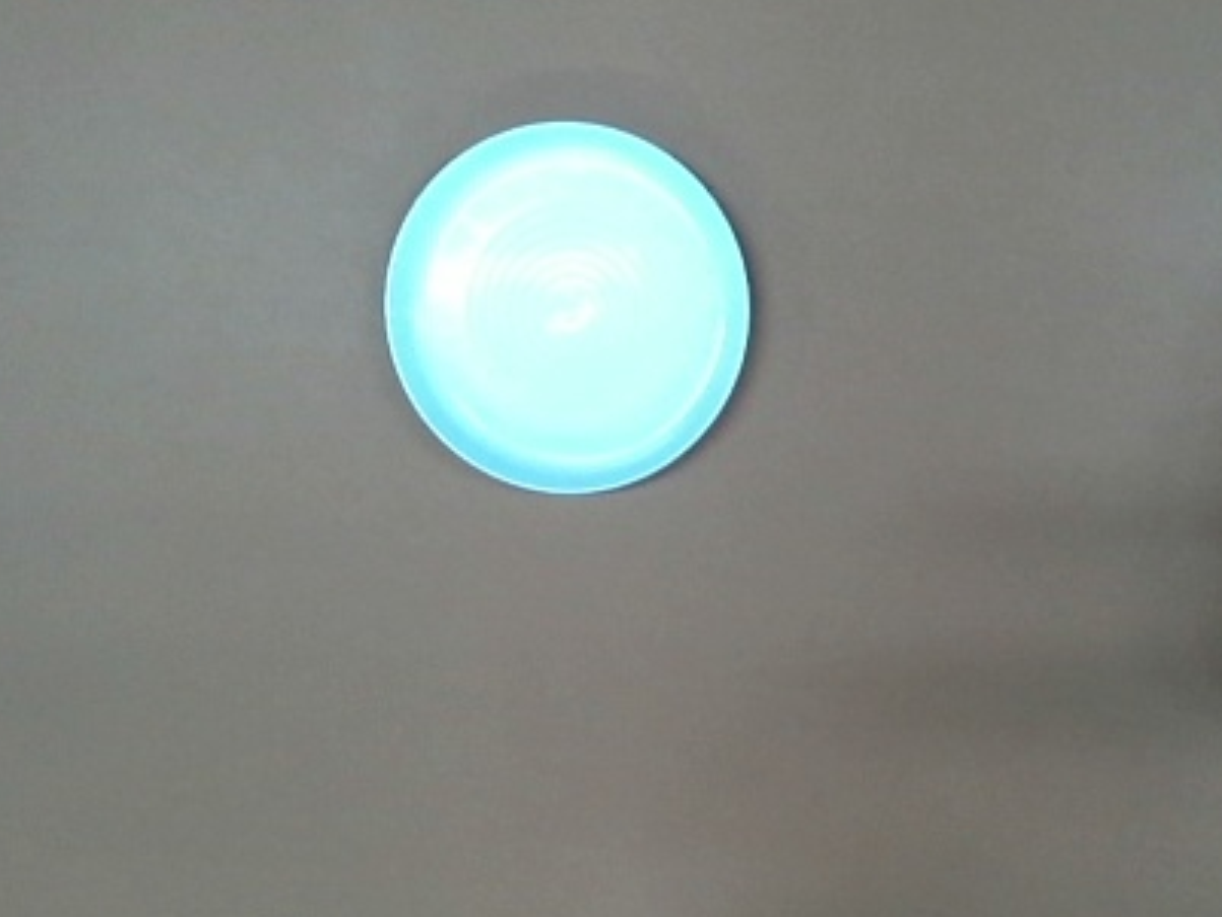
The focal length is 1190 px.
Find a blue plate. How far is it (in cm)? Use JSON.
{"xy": [565, 278], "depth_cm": 60.2}
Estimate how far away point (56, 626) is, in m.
0.646
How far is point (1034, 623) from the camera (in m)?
0.633
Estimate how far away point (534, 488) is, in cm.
62.7
